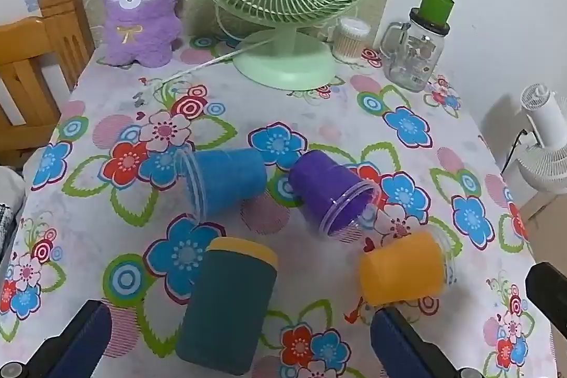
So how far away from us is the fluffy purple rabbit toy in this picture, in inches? 16.7 inches
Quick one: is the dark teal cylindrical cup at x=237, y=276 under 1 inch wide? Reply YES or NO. NO
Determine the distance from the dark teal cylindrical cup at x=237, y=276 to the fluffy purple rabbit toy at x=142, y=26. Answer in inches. 16.1 inches
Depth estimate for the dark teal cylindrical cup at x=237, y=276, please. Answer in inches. 10.1 inches
